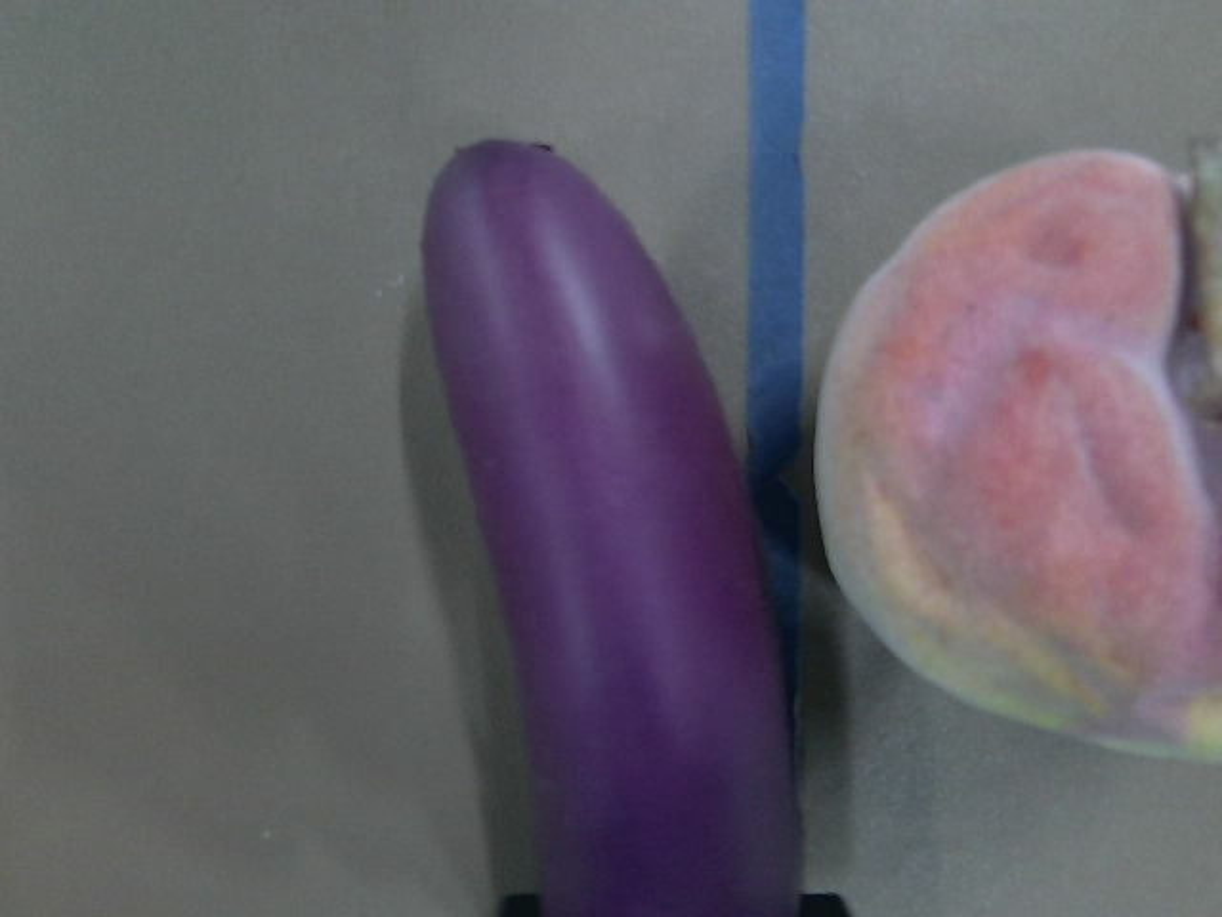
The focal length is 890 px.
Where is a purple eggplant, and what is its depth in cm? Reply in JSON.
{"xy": [604, 472], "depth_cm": 13.6}
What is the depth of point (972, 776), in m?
0.193
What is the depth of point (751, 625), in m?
0.141
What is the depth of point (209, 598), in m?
0.192
